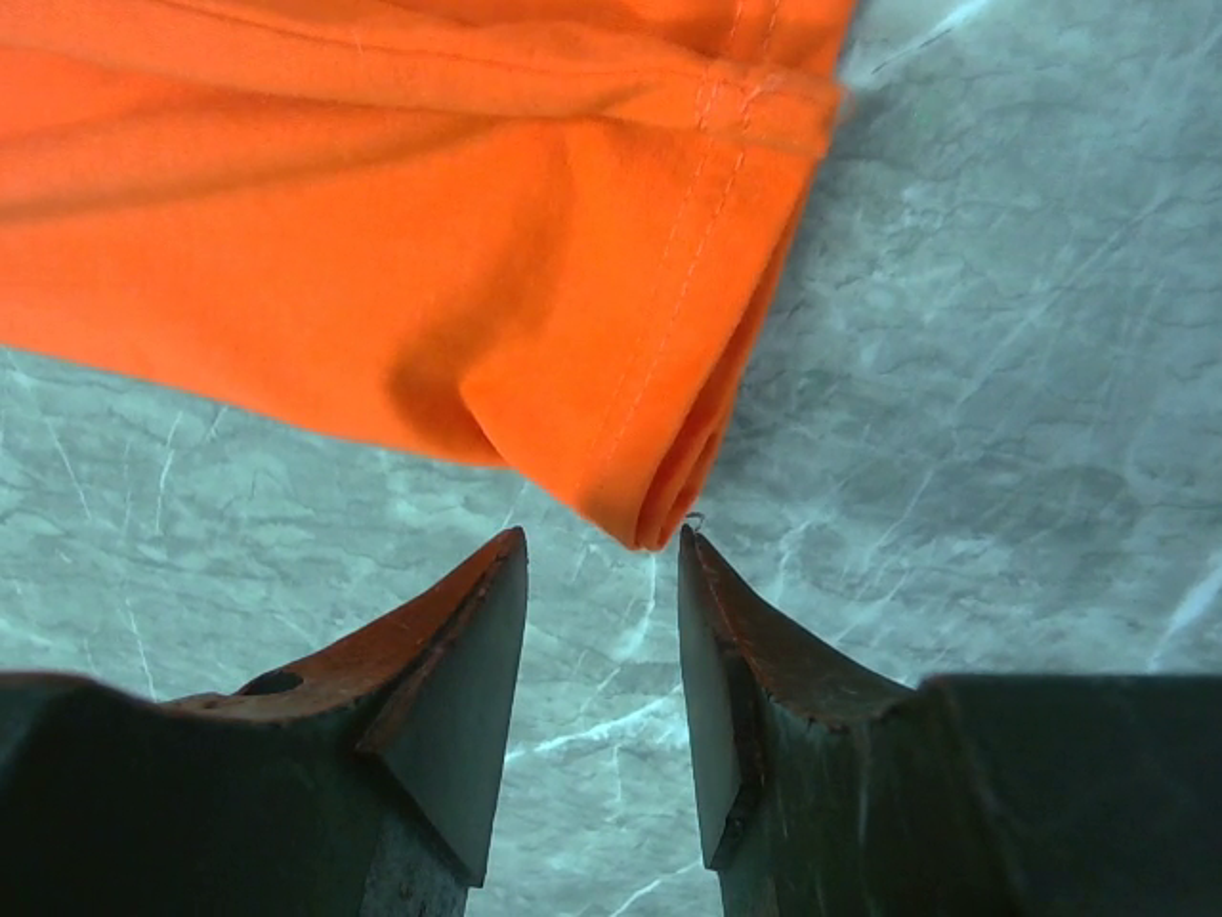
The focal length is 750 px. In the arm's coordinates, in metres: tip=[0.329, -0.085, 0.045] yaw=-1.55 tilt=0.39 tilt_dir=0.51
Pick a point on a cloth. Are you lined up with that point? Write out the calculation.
Cloth: at (455, 230)
Where the gripper would land: (610, 519)
Error right in the image ≈ -0.033 m
Error up in the image ≈ 0.056 m
Image right, in the arm's axes = (cos(yaw), sin(yaw)) = (cos(-1.55), sin(-1.55)) = (0.021, -1.000)
Image up, in the arm's axes = (-sin(yaw), cos(yaw)) = (1.000, 0.021)
Move = error right × image right + error up × image up = -0.033 × (0.021, -1.000) + 0.056 × (1.000, 0.021) = (0.055, 0.034) m
Goal = tip + move = (0.329, -0.085) + (0.055, 0.034) = (0.384, -0.051) m
Length of the move = √(0.055² + 0.034²) = 0.065 m
Lined up (within 0.02 m)? 0.065 ≥ 0.02, so no
